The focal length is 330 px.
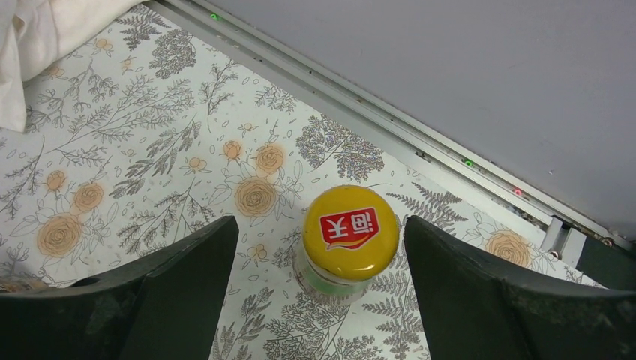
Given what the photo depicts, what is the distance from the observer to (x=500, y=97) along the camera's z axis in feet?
0.970

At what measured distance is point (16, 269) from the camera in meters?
0.285

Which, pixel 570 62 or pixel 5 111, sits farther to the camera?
pixel 5 111

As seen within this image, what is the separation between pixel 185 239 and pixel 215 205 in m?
0.201

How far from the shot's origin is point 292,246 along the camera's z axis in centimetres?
29.5

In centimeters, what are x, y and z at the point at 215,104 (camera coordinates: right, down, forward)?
(-11.2, -8.4, 34.3)

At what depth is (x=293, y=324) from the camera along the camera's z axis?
273 mm

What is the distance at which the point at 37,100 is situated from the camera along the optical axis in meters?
0.343

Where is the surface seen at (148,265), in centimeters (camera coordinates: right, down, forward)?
(-4.8, 2.3, 8.9)

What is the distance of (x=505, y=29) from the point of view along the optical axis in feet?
0.802

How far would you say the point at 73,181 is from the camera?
12.33 inches

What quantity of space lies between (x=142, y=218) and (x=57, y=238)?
0.078 m

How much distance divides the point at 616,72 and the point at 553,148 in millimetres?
96

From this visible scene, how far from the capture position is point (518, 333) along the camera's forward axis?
0.204ft

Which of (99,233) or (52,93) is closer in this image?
(99,233)

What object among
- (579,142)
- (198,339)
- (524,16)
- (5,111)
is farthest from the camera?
(5,111)

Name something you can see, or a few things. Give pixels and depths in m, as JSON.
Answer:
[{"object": "yellow-capped sauce bottle", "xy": [349, 230], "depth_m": 0.107}]

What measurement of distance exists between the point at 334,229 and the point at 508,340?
5.6cm
